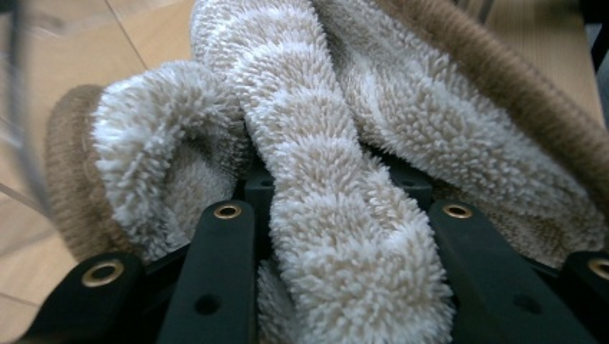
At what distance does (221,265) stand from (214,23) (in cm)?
6.8

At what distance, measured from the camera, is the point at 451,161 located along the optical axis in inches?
3.21

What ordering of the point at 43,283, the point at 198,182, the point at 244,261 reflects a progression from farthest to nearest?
the point at 43,283 → the point at 198,182 → the point at 244,261

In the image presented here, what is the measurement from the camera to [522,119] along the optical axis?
7.7 centimetres

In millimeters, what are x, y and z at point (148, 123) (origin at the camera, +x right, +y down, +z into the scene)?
(-37, -11, 73)

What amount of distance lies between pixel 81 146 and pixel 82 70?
0.899 ft

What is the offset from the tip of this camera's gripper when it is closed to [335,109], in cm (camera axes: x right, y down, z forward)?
(-0.2, -1.8, -3.3)

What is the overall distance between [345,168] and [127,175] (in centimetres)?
5.0

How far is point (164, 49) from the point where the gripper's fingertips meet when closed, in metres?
0.252

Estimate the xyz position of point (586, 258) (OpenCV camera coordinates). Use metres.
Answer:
(0.057, 0.017, 0.062)

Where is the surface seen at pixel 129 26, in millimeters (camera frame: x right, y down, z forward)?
(-180, -151, 319)

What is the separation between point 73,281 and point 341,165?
0.192 ft

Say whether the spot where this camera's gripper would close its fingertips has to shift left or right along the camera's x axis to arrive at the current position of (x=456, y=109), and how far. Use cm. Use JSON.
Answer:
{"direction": "right", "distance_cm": 2.9}

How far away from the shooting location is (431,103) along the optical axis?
3.13 inches

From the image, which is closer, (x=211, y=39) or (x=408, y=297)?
(x=408, y=297)

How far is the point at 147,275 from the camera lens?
0.218ft

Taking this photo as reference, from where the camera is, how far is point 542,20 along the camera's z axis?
0.244 meters

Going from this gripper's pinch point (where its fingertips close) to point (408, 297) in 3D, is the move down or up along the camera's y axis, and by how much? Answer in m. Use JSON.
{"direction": "down", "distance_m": 0.023}

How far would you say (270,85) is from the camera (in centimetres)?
7.9

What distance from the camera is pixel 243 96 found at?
8.2 centimetres

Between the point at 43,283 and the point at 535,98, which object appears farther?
the point at 43,283

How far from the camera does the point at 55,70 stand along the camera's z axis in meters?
0.288

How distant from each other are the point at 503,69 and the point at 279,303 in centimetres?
7.7

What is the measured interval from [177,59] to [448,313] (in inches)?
11.27

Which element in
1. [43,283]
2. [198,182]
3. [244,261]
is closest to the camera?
[244,261]

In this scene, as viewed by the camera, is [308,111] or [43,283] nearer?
[308,111]

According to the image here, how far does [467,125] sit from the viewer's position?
0.079m
